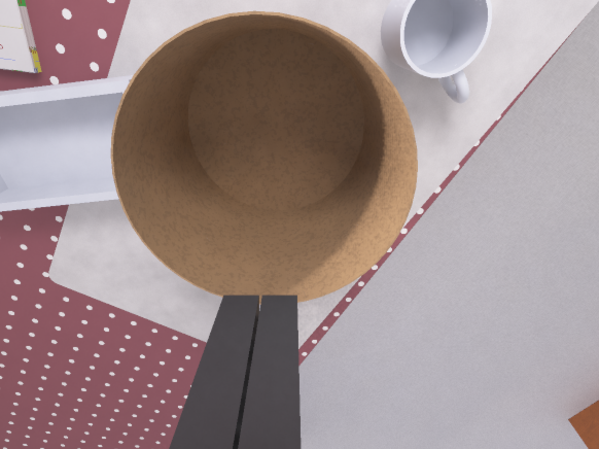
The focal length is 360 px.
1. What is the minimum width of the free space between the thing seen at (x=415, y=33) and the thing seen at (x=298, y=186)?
0.03 m
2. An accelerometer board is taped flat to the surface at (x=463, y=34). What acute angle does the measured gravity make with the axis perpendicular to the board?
90°
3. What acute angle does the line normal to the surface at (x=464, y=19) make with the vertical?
90°
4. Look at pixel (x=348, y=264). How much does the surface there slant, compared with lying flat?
89°
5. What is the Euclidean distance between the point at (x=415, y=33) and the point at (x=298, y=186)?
0.19 m
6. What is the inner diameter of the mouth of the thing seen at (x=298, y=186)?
0.20 m
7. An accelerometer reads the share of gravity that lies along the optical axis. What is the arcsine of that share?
62°
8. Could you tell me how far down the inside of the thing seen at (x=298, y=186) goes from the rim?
0.16 m
